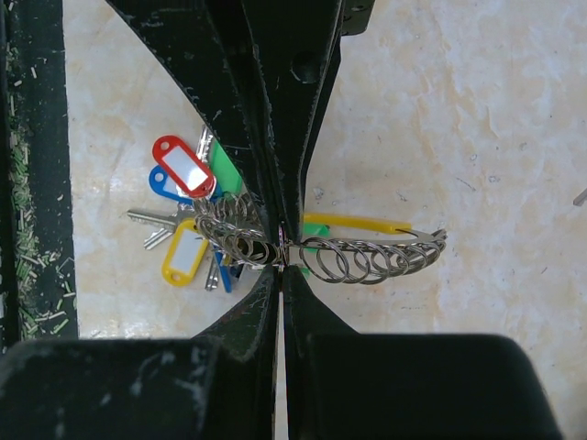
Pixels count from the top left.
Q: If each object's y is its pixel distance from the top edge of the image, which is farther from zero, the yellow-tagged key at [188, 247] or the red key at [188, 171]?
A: The yellow-tagged key.
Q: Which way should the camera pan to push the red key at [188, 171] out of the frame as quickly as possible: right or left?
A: Right.
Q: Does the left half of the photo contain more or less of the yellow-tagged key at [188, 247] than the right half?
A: More.
